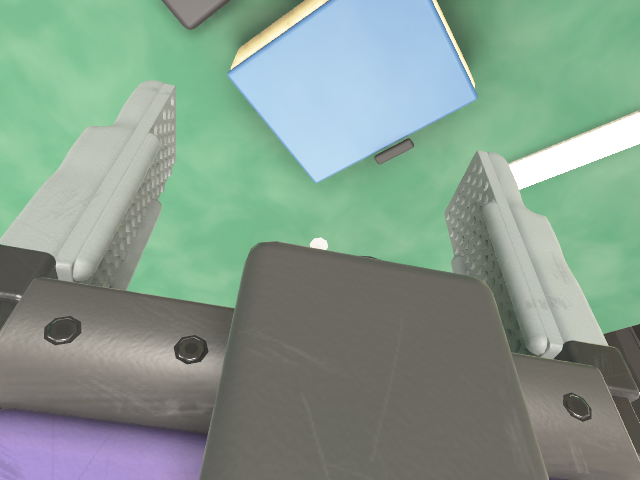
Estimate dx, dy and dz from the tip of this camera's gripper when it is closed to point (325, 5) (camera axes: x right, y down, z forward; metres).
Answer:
(0.001, -0.074, 0.051)

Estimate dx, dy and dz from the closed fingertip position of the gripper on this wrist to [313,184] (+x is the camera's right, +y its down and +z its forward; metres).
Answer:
(-0.005, -0.008, 0.154)

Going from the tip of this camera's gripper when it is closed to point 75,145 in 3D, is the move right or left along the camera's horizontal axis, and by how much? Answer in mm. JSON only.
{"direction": "left", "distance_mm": 58}

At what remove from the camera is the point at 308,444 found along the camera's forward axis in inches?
1.57

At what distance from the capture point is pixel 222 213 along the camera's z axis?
33.0 cm

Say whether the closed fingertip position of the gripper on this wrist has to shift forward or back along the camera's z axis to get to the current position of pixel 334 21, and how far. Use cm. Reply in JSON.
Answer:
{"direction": "forward", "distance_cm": 5.4}

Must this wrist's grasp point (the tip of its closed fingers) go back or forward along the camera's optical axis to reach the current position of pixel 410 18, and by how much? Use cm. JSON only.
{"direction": "forward", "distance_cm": 5.2}

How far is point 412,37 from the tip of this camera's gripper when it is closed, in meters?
0.095

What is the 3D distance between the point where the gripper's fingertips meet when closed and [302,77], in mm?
89

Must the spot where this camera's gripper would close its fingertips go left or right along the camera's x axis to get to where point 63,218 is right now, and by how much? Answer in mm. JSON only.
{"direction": "left", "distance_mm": 51}

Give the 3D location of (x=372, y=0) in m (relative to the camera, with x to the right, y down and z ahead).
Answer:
(0.023, -0.103, 0.203)

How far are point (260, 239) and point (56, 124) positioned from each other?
148mm

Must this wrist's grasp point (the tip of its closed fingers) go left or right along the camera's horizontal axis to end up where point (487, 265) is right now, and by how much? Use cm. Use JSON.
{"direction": "right", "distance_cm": 4.5}

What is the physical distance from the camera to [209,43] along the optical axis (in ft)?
0.813

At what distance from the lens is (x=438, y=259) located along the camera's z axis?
1.158 feet

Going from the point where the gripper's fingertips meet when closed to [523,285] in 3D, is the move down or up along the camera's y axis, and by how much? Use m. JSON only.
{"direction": "down", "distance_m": 0.039}

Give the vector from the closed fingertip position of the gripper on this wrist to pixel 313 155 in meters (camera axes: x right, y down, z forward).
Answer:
(-0.004, -0.018, 0.103)

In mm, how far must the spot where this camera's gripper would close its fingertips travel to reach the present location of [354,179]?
151

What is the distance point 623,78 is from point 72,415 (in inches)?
11.51

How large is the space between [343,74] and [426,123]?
0.164 feet
